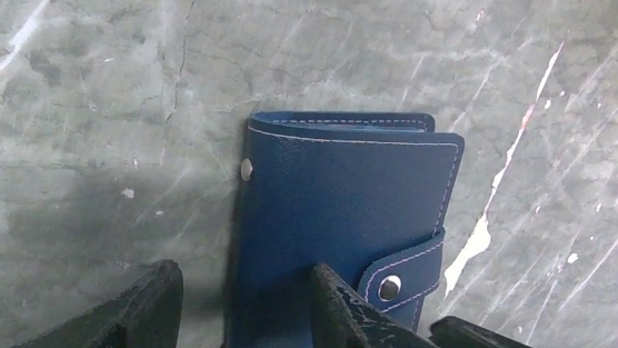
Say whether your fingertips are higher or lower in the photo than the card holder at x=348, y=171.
lower
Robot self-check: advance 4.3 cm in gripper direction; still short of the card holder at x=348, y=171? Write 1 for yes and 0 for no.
0
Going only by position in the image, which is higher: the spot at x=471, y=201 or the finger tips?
the spot at x=471, y=201
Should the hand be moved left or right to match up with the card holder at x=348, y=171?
right
